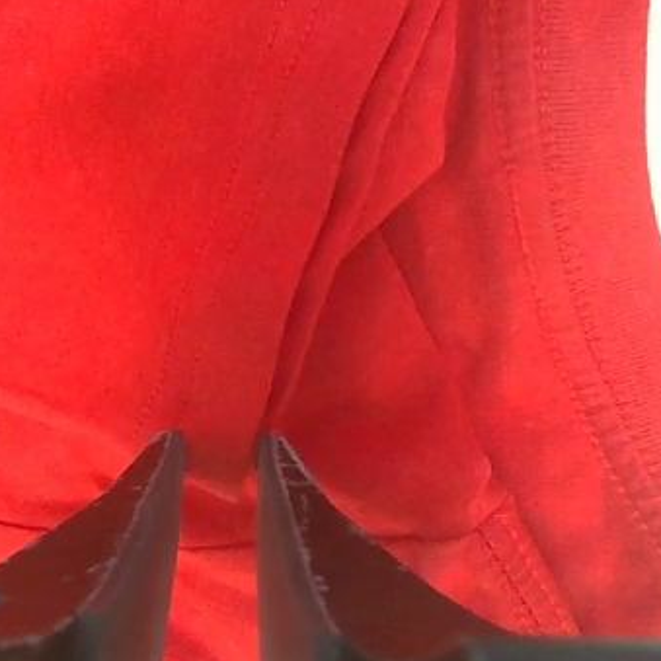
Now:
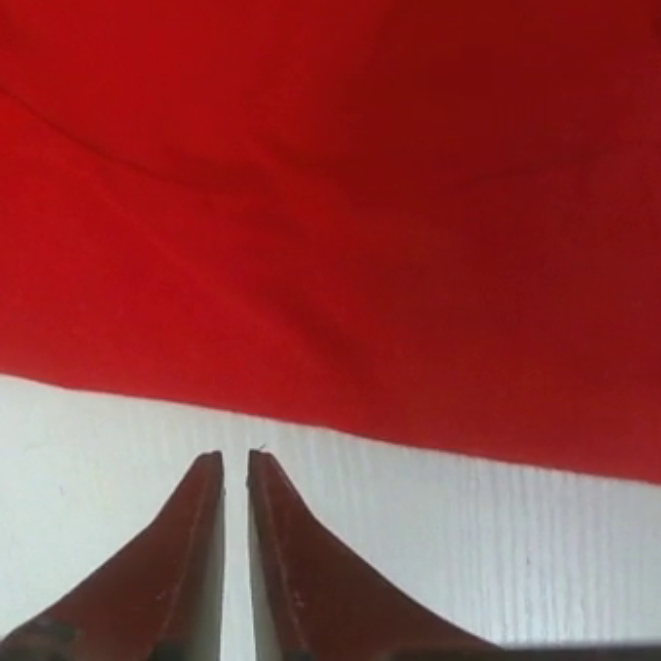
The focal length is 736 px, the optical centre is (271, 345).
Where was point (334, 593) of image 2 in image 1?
on the gripper
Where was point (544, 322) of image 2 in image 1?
hidden
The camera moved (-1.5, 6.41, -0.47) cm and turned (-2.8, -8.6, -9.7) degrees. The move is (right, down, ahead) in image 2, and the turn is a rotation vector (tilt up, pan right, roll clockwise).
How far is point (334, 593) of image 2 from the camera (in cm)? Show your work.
Same point in image 1: it moves with the camera, so can't triangulate
Estimated depth ≈ 8.3 cm
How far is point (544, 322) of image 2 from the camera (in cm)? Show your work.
Same point in image 1: hidden, so can't triangulate
Estimated depth ≈ 18.1 cm
